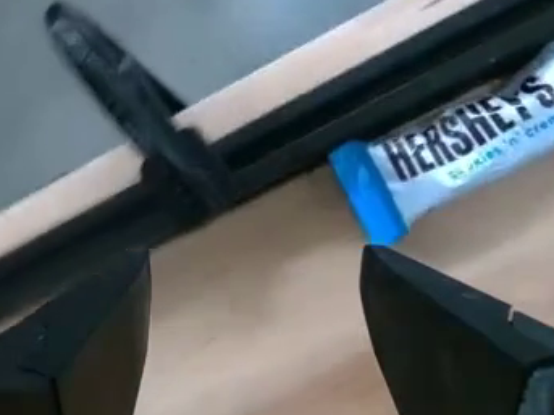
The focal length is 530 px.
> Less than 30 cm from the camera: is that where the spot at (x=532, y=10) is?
Yes
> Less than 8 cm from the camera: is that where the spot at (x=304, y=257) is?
No
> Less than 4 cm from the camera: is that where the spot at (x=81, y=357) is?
No
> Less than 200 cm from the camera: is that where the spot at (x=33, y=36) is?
Yes
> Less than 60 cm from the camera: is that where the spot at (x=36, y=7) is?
No
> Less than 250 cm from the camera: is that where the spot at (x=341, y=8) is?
Yes
